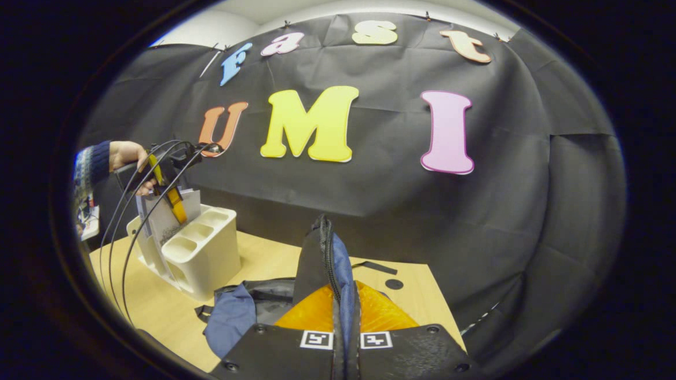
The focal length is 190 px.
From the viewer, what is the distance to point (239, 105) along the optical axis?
68.7cm

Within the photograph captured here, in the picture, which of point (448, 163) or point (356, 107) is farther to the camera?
point (356, 107)

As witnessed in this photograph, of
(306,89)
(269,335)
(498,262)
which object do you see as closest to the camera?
(269,335)

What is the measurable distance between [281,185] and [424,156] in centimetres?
47.2

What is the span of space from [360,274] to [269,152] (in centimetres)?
56.5

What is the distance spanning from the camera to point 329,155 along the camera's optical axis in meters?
0.590

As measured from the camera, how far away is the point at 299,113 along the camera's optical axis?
61.7cm

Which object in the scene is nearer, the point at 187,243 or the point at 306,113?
the point at 187,243

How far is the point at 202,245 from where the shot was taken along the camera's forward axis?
0.947 feet

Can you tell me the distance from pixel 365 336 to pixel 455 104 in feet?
2.108

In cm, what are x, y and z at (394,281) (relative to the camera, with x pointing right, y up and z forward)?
(16.8, -29.9, 47.9)

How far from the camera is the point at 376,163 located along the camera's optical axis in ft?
1.790

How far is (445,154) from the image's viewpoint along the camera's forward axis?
471 millimetres

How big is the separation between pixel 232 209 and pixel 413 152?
2.385 ft

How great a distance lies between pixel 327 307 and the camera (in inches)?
3.57

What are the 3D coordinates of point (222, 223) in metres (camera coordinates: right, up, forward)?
(-0.273, -0.080, 0.382)

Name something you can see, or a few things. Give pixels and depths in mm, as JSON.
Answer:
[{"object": "schoolbag", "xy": [230, 316], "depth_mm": 240}]

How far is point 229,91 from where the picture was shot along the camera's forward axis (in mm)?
698
